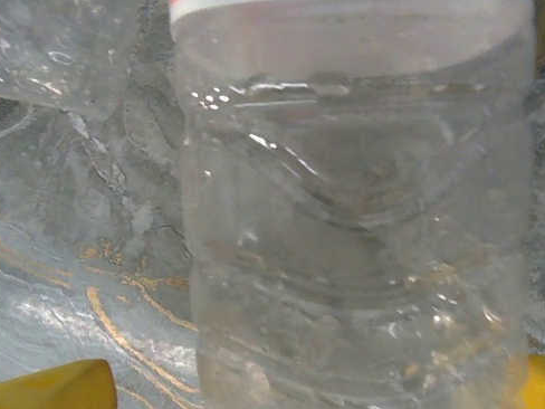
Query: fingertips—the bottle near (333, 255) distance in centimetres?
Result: 3.9
